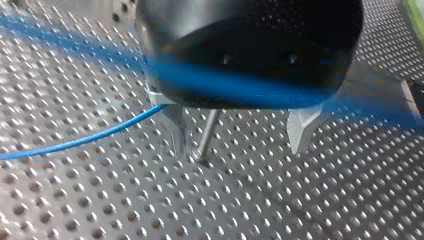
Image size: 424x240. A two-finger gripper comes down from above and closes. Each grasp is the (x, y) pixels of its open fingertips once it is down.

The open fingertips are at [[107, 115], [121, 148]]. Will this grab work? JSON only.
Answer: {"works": true}

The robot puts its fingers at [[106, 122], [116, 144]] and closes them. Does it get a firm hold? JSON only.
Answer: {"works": true}

